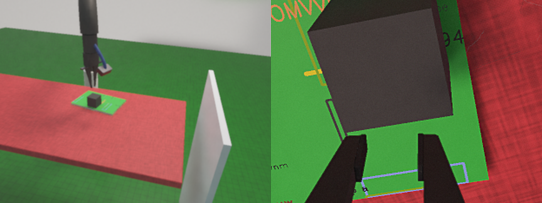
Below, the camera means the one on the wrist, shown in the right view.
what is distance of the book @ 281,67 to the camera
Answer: The depth is 22.4 centimeters.
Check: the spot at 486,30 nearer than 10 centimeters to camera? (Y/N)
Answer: N
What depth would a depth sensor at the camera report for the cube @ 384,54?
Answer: Around 16.1 centimeters.
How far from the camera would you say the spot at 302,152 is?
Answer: It's about 25.5 centimeters away.
